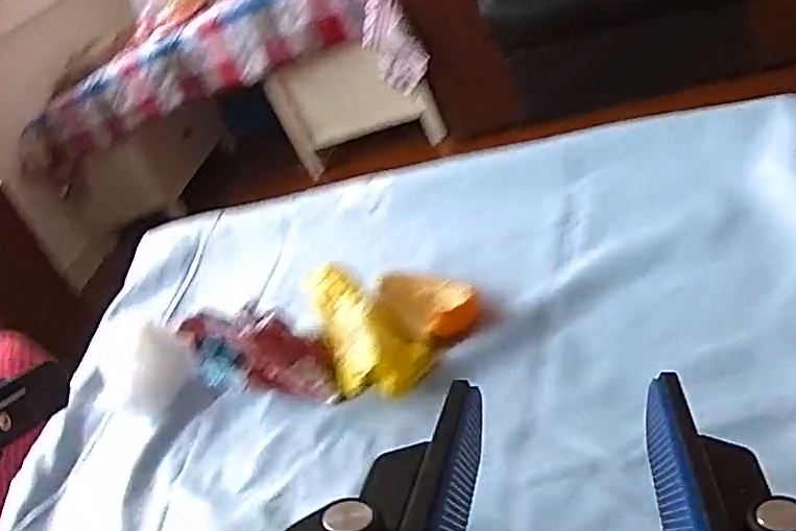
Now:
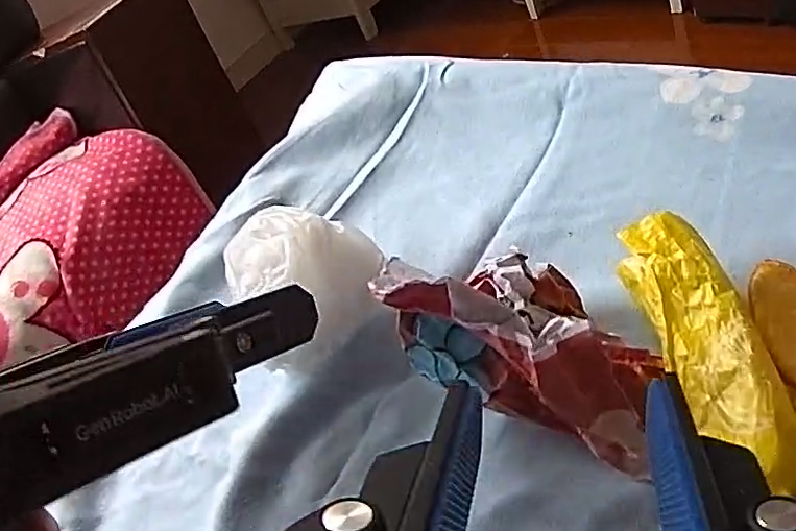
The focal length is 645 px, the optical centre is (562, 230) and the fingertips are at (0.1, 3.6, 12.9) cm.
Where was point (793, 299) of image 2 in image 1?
[405, 289]
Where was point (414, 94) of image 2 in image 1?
[199, 244]
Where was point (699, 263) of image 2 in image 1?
[340, 283]
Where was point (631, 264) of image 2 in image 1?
[310, 297]
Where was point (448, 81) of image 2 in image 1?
[219, 230]
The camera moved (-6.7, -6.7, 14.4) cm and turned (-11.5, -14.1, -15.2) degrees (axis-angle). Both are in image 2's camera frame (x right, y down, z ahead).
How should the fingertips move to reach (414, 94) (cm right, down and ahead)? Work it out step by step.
Same point in image 1: (199, 244)
Lens distortion: too large to triangulate
Estimated depth ≈ 33.8 cm
Right of the camera ≈ -8.0 cm
Down from the camera ≈ -7.4 cm
Offset = (right, down, depth) - fingertips = (-8.0, -7.4, 33.8) - (0.1, 3.6, 12.9) = (-8.1, -11.0, 20.9) cm
Is that point where the fingertips would close? no
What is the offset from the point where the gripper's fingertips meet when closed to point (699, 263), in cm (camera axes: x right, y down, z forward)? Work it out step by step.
Same point in image 1: (340, 283)
Lens distortion: too large to triangulate
Estimated depth ≈ 18.6 cm
Right of the camera = (x - centre x) * depth / focal length = (699 - 562) * 18.6 / 645 = 4.0 cm
Down from the camera = (y - centre y) * depth / focal length = (263 - 230) * 18.6 / 645 = 1.0 cm
Offset = (right, down, depth) - fingertips = (4.0, 1.0, 18.6) - (0.1, 3.6, 12.9) = (3.9, -2.6, 5.7) cm
Is that point where the fingertips would close? no
